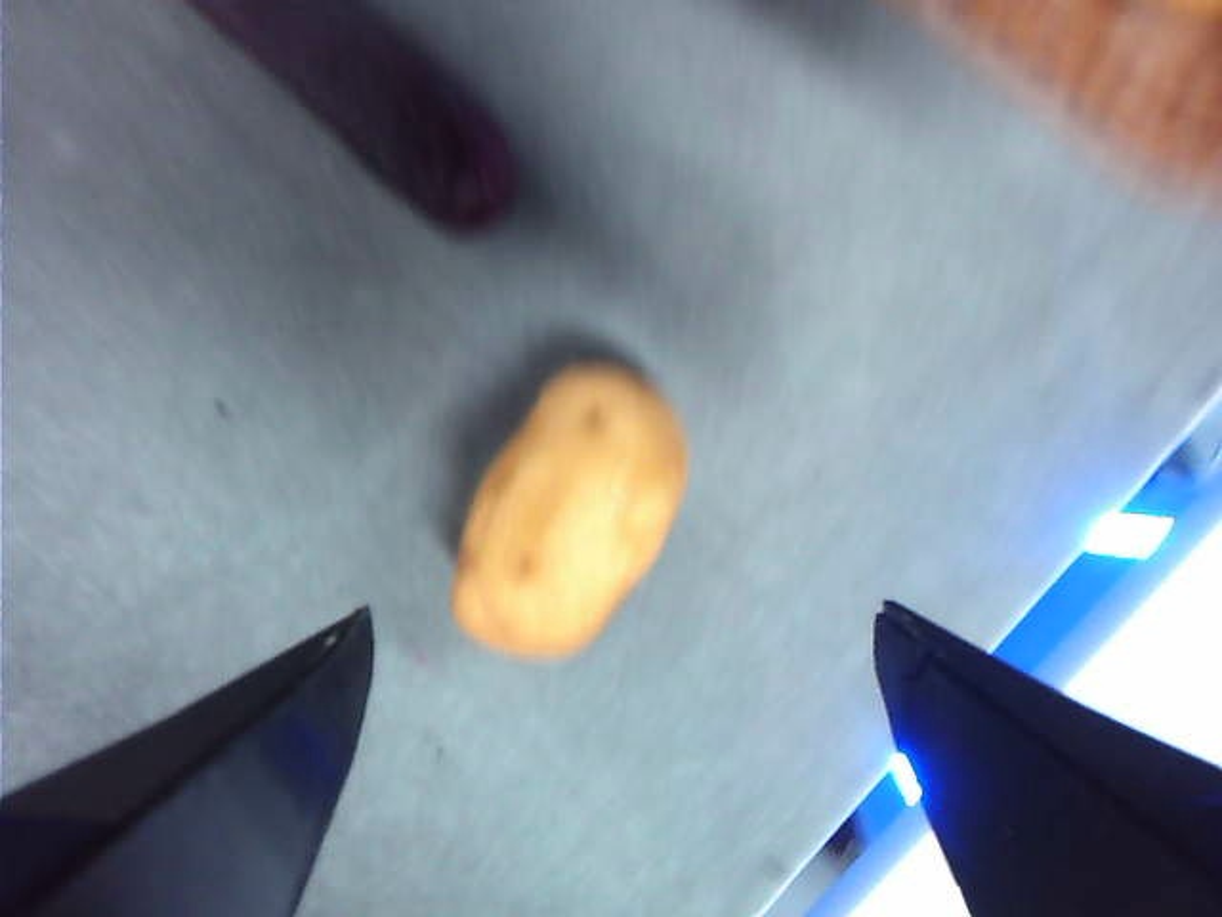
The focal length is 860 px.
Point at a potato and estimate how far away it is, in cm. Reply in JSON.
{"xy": [569, 509], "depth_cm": 24.5}
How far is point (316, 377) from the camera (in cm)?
30.0
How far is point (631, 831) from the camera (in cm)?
30.2
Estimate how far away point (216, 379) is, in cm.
30.1
